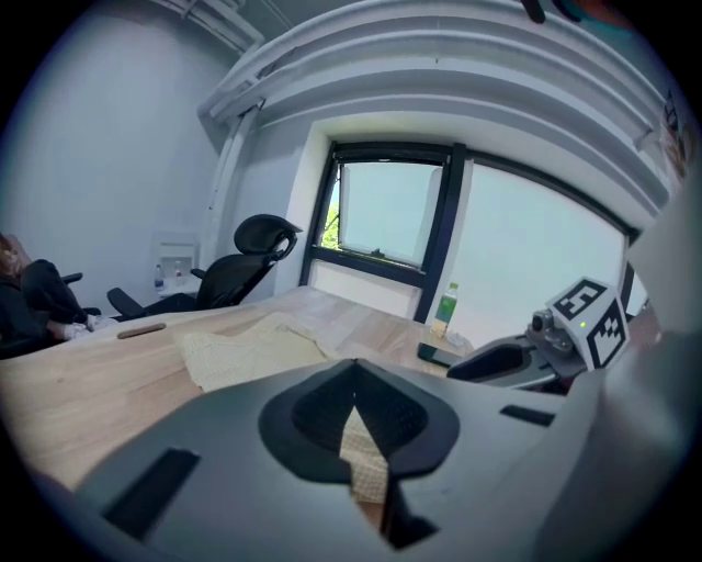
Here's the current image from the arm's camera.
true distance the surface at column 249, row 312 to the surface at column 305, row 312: 17.2 centimetres
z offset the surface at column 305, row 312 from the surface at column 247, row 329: 17.6 centimetres
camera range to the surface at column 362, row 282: 114.0 centimetres
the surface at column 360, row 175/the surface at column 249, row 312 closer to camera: The surface at column 249, row 312
